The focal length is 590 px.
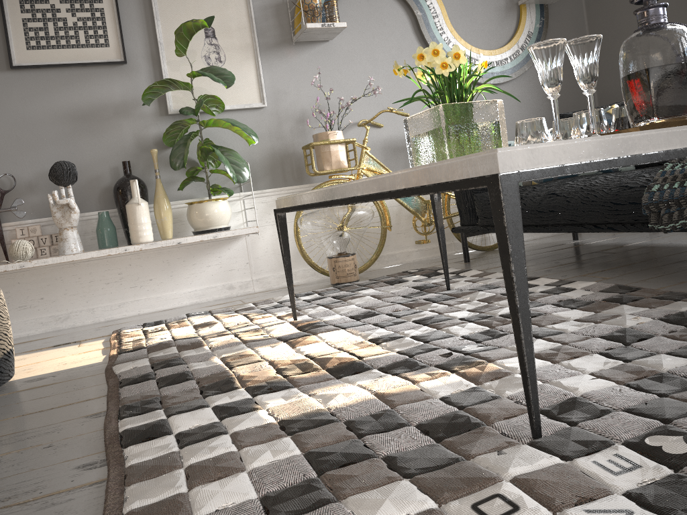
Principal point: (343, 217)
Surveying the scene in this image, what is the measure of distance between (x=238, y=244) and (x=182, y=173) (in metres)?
0.52

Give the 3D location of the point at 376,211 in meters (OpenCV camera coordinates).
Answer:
(0.22, -0.04, 3.85)

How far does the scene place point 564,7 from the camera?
446 centimetres

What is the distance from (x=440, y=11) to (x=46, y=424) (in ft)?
11.4

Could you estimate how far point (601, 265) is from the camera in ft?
8.95

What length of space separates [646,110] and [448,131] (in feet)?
1.63

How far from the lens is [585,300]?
201cm

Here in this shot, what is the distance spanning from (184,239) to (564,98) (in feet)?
9.79

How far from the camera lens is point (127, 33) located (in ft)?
10.9

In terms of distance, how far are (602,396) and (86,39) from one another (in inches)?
123

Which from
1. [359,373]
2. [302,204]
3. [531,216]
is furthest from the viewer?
[531,216]

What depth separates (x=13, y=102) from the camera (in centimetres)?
312

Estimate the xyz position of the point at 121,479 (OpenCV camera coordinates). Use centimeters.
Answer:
(-41, 48, 109)

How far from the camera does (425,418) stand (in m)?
1.15

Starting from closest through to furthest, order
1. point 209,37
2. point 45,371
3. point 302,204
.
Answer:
point 302,204, point 45,371, point 209,37

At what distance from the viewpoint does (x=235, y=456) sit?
1.08m

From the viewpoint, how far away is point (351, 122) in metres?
3.61

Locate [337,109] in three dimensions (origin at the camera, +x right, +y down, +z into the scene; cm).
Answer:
(-4, -68, 378)

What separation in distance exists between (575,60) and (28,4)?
296 cm

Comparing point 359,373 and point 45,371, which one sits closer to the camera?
point 359,373

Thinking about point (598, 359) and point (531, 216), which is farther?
point (531, 216)

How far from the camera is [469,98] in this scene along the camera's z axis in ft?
5.60

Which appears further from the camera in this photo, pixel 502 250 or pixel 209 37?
pixel 209 37
